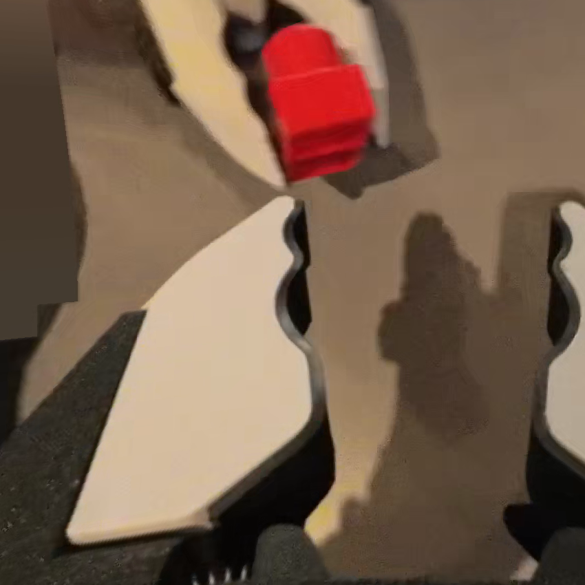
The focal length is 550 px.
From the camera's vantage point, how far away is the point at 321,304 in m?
0.306

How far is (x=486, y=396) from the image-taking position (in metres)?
0.273

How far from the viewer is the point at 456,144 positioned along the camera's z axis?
1.010 feet

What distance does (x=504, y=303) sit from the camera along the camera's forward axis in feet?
0.919

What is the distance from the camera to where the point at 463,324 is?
0.283 metres

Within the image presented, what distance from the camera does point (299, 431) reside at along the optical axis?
0.074 meters

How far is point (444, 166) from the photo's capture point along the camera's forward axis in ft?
1.005

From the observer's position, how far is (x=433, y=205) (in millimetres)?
303
